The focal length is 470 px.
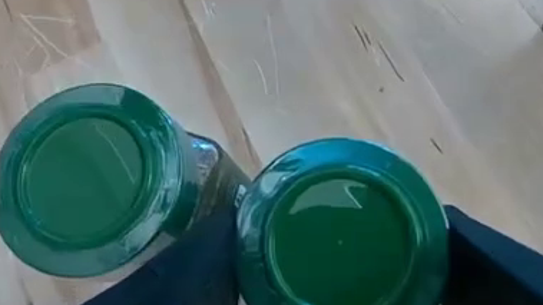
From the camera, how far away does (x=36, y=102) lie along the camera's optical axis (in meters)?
0.241

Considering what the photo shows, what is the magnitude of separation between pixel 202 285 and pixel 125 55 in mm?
194

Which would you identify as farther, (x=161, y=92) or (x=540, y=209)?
(x=161, y=92)

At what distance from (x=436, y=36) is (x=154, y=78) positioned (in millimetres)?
140

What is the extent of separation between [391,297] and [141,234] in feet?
0.177

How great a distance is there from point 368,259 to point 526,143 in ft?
0.483

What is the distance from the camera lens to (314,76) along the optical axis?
8.75 inches

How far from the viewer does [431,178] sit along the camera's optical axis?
0.200 meters

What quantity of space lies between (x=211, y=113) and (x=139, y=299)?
0.543 feet

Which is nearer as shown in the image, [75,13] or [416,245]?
[416,245]

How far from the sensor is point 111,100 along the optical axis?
0.110 meters

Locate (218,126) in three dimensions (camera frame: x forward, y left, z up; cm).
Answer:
(22.2, 2.5, 1.2)

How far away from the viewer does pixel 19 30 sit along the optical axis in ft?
0.839

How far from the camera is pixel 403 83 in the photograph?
0.215 meters

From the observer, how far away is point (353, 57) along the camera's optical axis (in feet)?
0.728

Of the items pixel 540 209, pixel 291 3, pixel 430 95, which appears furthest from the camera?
pixel 291 3

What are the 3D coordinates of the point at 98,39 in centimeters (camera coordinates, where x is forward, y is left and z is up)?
(24.7, 9.1, 6.0)

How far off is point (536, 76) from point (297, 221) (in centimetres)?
17.2

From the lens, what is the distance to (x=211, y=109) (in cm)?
22.5

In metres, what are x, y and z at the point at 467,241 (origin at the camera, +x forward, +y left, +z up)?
(0.083, -0.036, -0.016)

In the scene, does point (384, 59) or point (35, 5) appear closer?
point (384, 59)

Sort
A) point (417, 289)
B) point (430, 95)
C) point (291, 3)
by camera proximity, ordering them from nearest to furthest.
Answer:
point (417, 289)
point (430, 95)
point (291, 3)

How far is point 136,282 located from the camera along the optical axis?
7.0 cm
